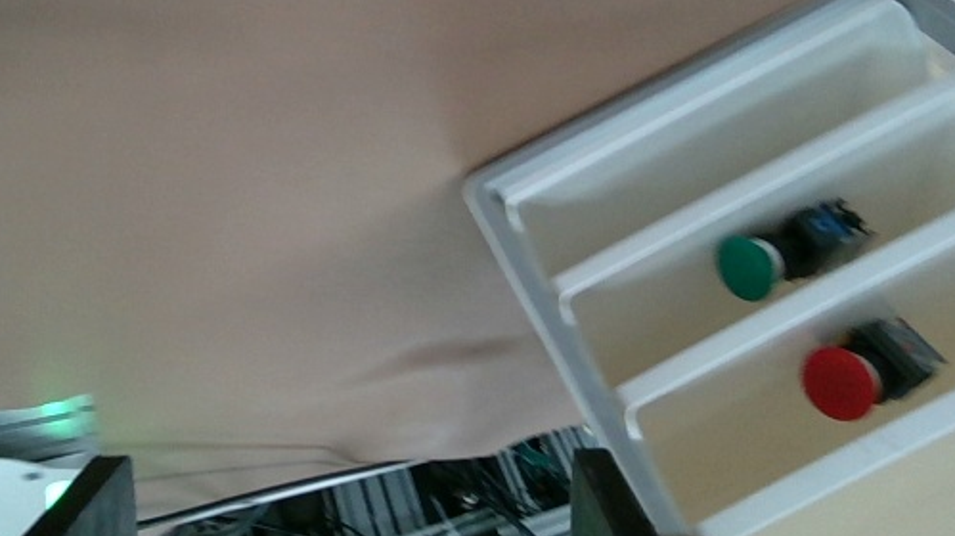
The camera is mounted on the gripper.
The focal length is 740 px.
### Would the horizontal pixel coordinate of the centre be larger than that of the red-capped button @ x=843, y=381?
no

### If the photo were rotated 90 degrees clockwise, which would be further left: the green-capped button @ x=747, y=267 or the red-capped button @ x=843, y=381?
the red-capped button

